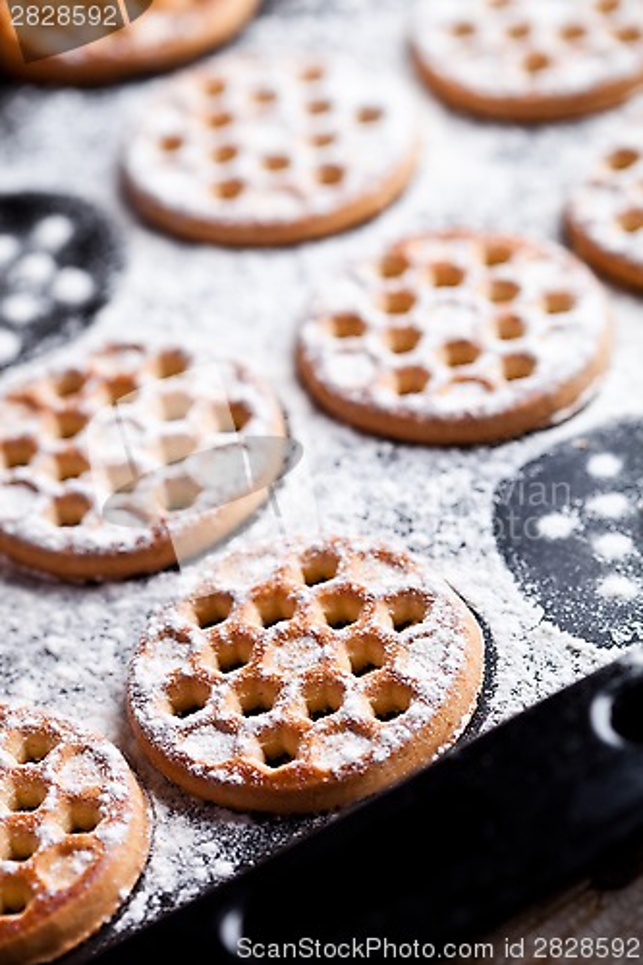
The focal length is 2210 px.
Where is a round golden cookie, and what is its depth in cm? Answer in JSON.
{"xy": [304, 674], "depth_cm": 40.0}
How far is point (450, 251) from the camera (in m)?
0.48
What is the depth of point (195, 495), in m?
0.44
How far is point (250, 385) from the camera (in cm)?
45.9
